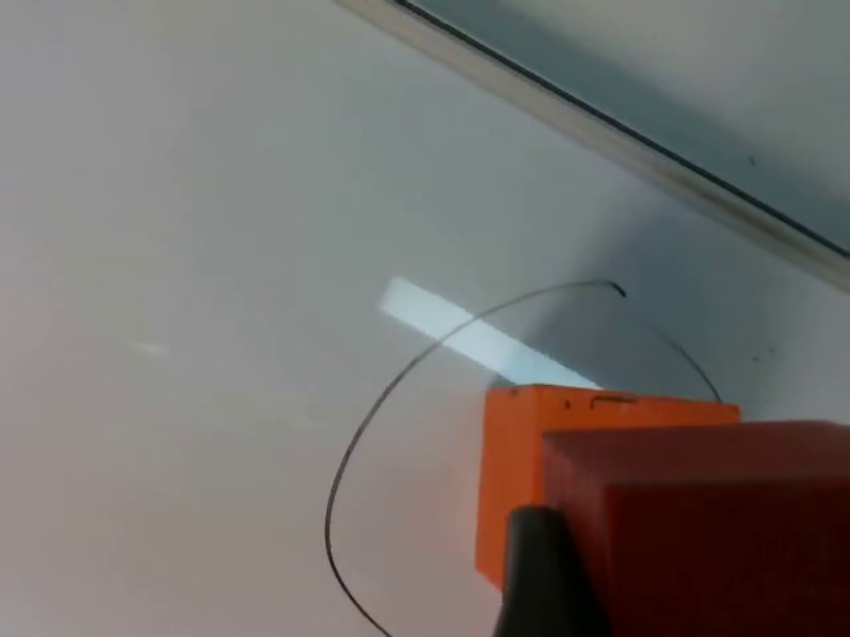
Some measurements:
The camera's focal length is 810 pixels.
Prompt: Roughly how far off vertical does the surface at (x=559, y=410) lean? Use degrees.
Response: about 84°

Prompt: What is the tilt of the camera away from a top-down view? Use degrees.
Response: about 11°

